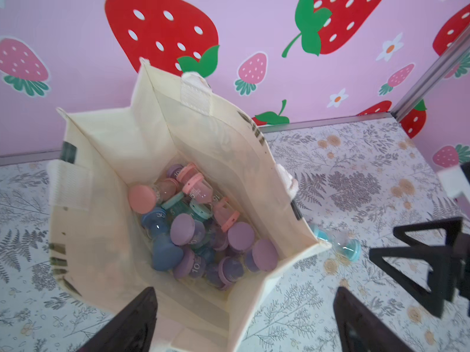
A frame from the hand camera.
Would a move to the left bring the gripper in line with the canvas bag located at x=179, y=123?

yes

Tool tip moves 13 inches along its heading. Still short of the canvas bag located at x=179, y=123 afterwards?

no

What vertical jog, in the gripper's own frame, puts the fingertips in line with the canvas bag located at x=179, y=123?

1.1 inches up

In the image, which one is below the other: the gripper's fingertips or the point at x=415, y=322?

the point at x=415, y=322

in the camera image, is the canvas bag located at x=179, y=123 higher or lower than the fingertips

higher

